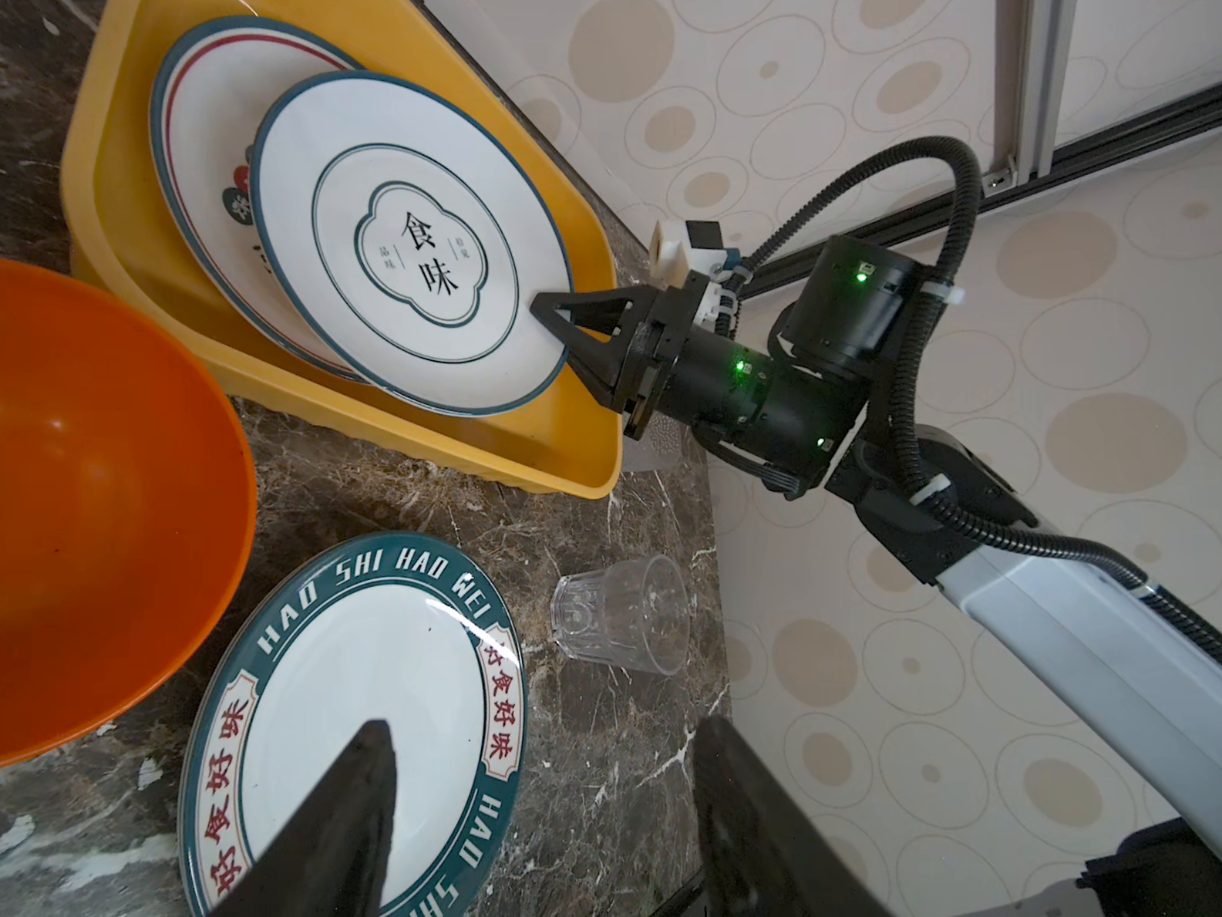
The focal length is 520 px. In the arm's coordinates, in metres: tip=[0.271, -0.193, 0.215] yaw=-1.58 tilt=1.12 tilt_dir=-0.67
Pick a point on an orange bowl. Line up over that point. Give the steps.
Orange bowl: at (10, 513)
Where the gripper would land: (141, 693)
Offset right in the picture ≈ -0.058 m
Offset up in the picture ≈ 0.053 m
Picture right, in the arm's axes = (cos(yaw), sin(yaw)) = (cos(-1.58), sin(-1.58)) = (-0.009, -1.000)
Picture up, in the arm's axes = (-sin(yaw), cos(yaw)) = (1.000, -0.009)
Move = offset right * picture right + offset up * picture up = -0.058 * (-0.009, -1.000) + 0.053 * (1.000, -0.009) = (0.054, 0.058) m
New position = tip + move = (0.271, -0.193) + (0.054, 0.058) = (0.325, -0.135) m
Distance to move = sqrt(0.054^2 + 0.058^2) = 0.079 m
Lined up before moving (within 0.02 m)? 0.079 >= 0.02, so no
